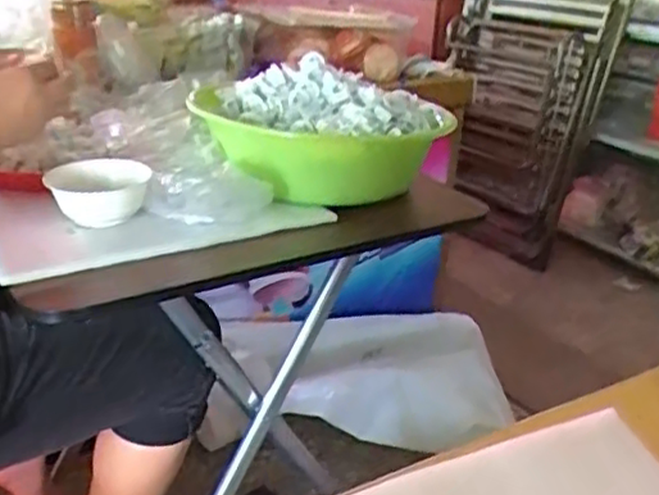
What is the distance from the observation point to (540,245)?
2413 mm

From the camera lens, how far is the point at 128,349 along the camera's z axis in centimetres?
88.2

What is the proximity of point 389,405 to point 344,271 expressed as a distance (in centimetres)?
61.3

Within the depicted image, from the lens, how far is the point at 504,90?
2.742 meters

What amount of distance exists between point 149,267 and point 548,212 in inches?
74.87

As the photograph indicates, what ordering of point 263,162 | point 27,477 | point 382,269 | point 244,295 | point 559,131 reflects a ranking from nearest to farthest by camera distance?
point 263,162 → point 27,477 → point 244,295 → point 382,269 → point 559,131

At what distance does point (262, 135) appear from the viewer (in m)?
0.857

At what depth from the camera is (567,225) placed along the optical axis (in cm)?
241.4

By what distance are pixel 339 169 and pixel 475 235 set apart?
158.5cm

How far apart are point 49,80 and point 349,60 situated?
80.2 centimetres

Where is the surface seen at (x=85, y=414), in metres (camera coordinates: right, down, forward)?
(-0.287, 0.197, 0.860)

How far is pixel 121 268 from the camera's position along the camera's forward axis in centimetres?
77.5

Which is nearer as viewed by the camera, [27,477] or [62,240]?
[62,240]

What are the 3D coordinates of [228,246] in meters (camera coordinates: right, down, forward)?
(-0.112, -0.001, 0.816)

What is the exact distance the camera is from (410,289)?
5.698ft

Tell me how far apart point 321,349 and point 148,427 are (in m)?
0.701

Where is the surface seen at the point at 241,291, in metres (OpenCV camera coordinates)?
(-0.176, 0.089, 1.469)

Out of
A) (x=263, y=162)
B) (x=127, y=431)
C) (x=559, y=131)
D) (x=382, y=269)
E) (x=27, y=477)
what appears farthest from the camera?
(x=559, y=131)

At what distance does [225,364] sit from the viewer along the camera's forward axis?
0.957 meters

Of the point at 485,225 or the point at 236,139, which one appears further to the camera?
the point at 485,225

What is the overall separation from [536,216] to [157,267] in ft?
6.170

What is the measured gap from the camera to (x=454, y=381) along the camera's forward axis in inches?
60.81

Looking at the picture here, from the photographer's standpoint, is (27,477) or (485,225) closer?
(27,477)
